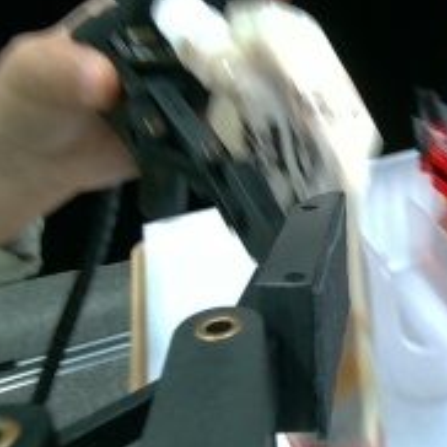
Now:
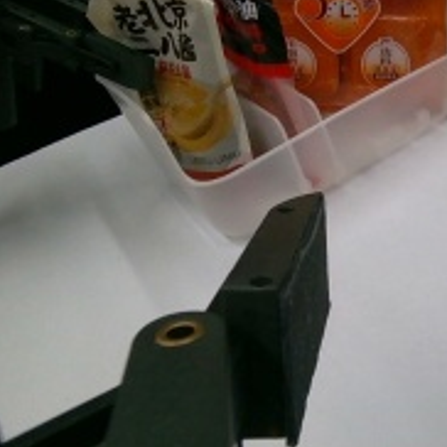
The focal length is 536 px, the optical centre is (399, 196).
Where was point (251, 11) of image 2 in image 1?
out of view
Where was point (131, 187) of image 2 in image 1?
hidden
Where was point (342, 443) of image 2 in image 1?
out of view
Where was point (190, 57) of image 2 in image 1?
moved
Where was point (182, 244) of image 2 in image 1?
hidden
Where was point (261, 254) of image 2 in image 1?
on the gripper
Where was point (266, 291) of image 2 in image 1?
on the gripper
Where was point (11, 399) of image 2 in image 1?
out of view
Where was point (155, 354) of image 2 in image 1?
on the gripper
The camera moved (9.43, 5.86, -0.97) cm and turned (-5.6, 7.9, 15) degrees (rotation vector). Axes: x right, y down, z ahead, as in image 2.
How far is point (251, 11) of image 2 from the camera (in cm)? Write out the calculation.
In image 1: out of view, so can't triangulate
Estimated depth ≈ 29.2 cm
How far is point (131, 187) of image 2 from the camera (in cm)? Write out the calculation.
In image 1: hidden, so can't triangulate
Estimated depth ≈ 40.3 cm
